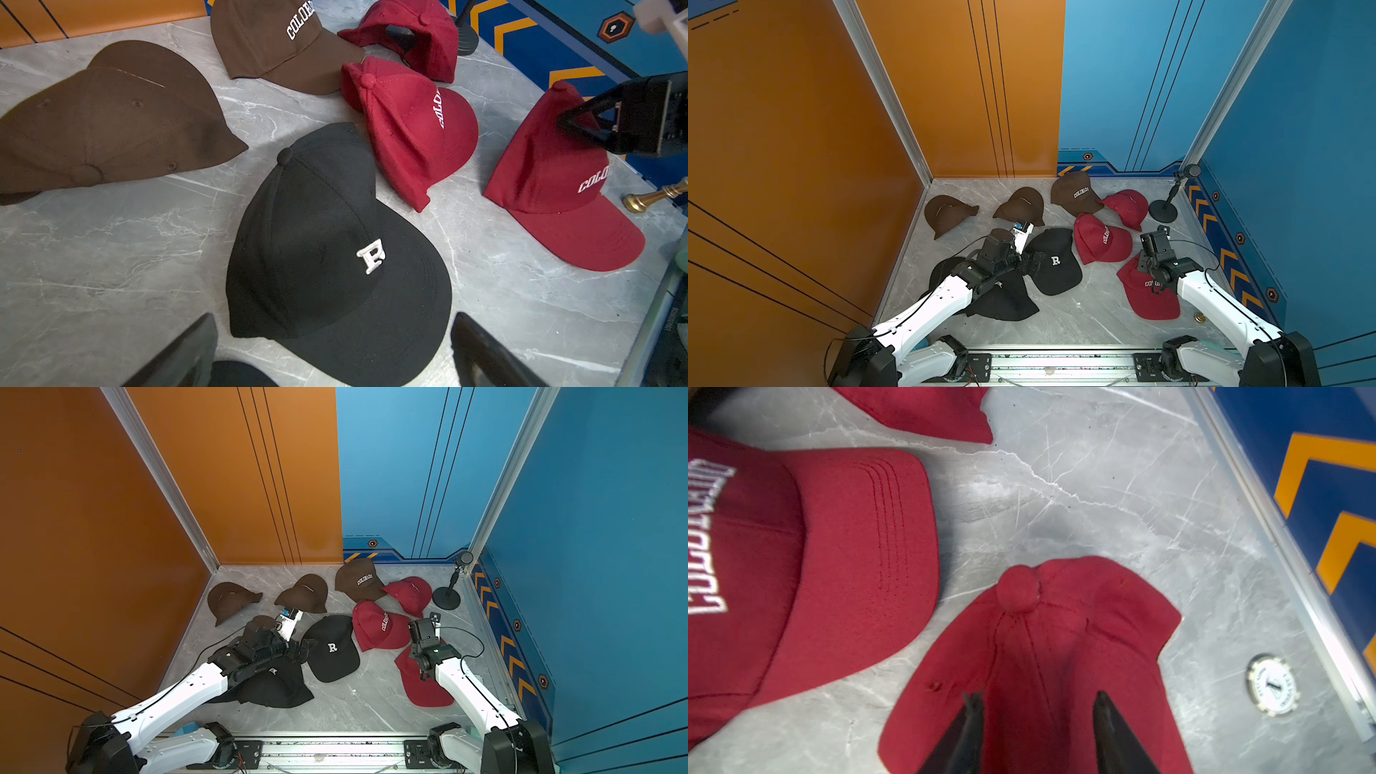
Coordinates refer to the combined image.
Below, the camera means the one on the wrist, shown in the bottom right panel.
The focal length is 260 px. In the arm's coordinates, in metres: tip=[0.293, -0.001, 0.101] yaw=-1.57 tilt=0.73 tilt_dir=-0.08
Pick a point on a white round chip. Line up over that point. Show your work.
White round chip: pixel (1273, 685)
Where the gripper would land: (1030, 670)
Error right in the picture: about 0.184 m
Error up in the picture: about -0.010 m
Picture right, in the arm's axes = (cos(yaw), sin(yaw)) = (cos(-1.57), sin(-1.57)) = (0.001, -1.000)
Picture up, in the arm's axes = (-sin(yaw), cos(yaw)) = (1.000, 0.001)
Move = error right * picture right + error up * picture up = 0.184 * (0.001, -1.000) + (-0.010) * (1.000, 0.001) = (-0.010, -0.184) m
Goal = tip + move = (0.293, -0.001) + (-0.010, -0.184) = (0.283, -0.185) m
Length of the move = sqrt((-0.010)^2 + (-0.184)^2) = 0.184 m
Lined up before moving (within 0.02 m)? 0.184 >= 0.02, so no
